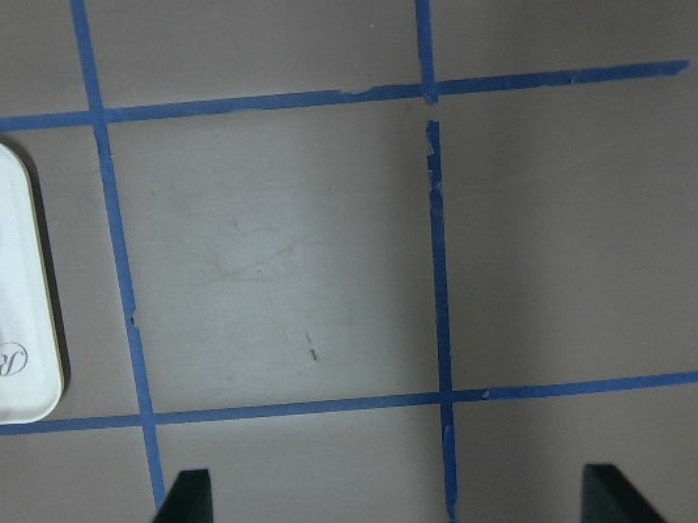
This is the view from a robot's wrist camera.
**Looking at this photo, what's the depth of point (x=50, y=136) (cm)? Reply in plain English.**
The z-distance from the camera to point (x=50, y=136) is 44.1 cm.

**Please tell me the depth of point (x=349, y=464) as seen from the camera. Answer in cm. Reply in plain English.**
Relative to the camera, point (x=349, y=464) sits at a depth of 50.0 cm.

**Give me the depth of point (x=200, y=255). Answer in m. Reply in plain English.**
In camera coordinates, point (x=200, y=255) has a depth of 0.461 m.

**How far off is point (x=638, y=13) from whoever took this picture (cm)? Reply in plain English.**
The range from the camera to point (x=638, y=13) is 42.5 cm.

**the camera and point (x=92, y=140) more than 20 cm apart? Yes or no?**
yes

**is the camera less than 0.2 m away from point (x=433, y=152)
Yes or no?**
no

